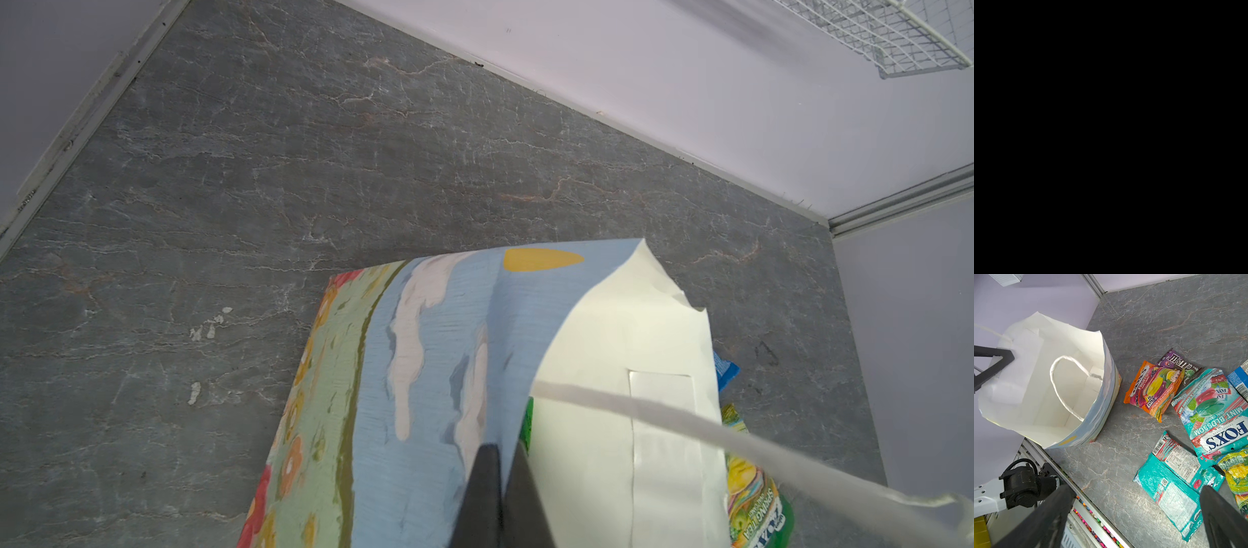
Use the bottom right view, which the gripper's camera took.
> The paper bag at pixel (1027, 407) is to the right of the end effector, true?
No
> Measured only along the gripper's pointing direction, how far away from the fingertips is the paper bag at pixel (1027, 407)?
0.201 metres
